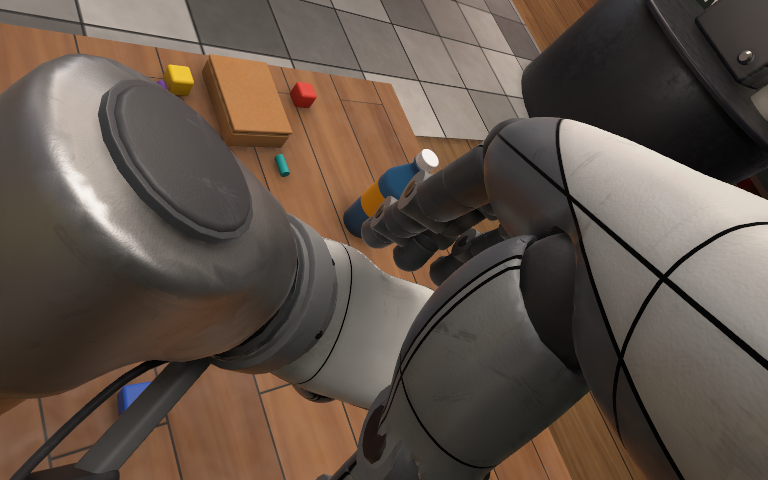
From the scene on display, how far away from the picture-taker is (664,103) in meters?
2.620

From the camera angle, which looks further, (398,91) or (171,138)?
(398,91)

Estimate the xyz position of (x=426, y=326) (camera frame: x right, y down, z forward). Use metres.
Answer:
(0.008, 0.016, 0.096)

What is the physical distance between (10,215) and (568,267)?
4.42 inches

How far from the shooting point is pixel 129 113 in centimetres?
12.4

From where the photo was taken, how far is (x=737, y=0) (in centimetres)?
267.5

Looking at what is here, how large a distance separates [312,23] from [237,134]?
1.835 m

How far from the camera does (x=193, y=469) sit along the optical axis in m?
0.504

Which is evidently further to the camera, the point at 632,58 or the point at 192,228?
the point at 632,58

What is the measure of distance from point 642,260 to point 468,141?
266.0cm

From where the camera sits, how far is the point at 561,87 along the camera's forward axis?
9.837 ft

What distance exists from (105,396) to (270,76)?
674 mm

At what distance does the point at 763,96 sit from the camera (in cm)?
270.5

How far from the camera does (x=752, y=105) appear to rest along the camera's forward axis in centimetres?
281.5

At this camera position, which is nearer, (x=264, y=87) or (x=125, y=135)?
(x=125, y=135)

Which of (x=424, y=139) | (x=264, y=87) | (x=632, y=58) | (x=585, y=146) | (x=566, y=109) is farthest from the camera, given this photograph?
(x=566, y=109)

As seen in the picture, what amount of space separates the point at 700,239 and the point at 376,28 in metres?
2.775

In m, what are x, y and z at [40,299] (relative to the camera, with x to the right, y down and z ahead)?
(-0.078, 0.014, 0.116)

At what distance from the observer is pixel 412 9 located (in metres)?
2.943

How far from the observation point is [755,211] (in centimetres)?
6.9

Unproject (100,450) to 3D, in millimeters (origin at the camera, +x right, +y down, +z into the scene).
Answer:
(-98, 73, 177)

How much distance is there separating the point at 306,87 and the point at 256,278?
0.719 metres

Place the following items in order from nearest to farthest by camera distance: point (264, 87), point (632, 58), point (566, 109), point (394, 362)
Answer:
point (394, 362)
point (264, 87)
point (632, 58)
point (566, 109)
